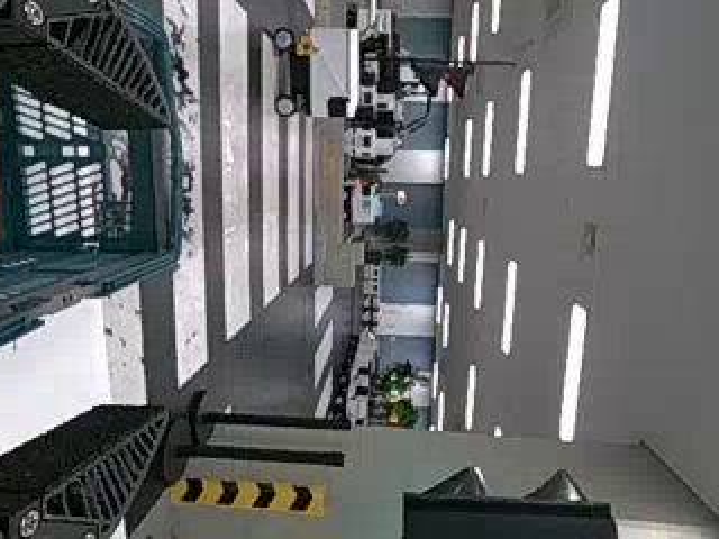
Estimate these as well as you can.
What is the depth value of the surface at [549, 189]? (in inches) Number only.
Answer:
199.0
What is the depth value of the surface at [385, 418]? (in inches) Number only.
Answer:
412.2
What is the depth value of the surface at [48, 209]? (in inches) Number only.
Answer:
17.7
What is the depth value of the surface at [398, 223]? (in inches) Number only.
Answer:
516.8
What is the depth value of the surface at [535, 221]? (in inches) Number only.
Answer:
215.6
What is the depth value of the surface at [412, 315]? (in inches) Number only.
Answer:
526.1
